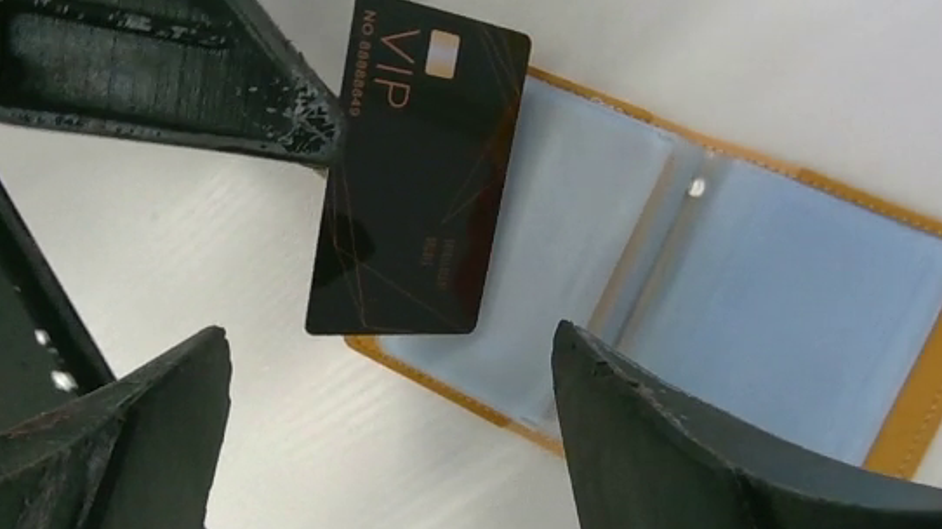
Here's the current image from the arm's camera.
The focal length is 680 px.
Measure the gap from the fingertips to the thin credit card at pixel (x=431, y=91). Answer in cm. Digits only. 6.6
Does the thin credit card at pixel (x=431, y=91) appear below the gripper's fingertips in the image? no
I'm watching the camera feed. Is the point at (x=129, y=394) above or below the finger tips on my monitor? below
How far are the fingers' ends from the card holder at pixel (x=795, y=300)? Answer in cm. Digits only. 11.2
